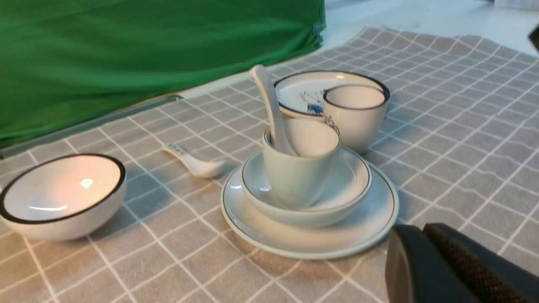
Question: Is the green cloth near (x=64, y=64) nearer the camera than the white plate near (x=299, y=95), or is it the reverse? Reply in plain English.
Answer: Closer: the green cloth

